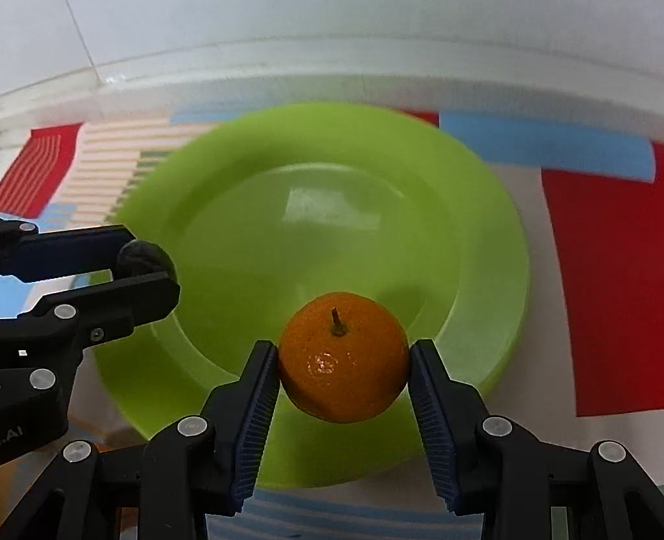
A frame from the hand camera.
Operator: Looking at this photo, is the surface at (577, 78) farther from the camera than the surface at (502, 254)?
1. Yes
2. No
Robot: 1.
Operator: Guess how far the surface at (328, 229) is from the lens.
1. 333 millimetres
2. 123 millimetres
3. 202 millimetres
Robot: 3.
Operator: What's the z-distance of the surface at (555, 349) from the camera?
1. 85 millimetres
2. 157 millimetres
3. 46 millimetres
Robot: 2.
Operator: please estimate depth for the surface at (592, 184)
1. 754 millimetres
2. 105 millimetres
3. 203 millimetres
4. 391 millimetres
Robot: 3.
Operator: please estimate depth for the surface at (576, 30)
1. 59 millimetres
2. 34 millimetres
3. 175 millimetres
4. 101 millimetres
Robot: 3.
